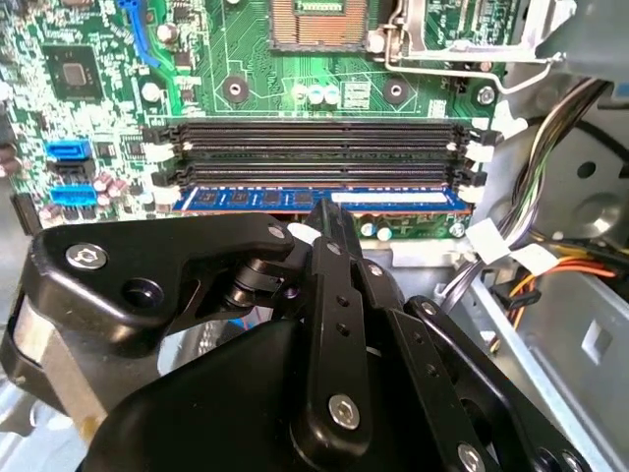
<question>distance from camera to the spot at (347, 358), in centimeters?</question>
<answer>Estimated at 8 centimeters.</answer>
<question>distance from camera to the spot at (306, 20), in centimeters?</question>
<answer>Estimated at 16 centimeters.</answer>
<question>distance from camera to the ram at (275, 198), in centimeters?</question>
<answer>Estimated at 18 centimeters.</answer>
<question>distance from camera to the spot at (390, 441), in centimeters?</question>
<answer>Estimated at 7 centimeters.</answer>
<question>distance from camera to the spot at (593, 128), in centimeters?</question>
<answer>Estimated at 20 centimeters.</answer>
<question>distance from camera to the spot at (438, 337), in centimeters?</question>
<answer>Estimated at 11 centimeters.</answer>
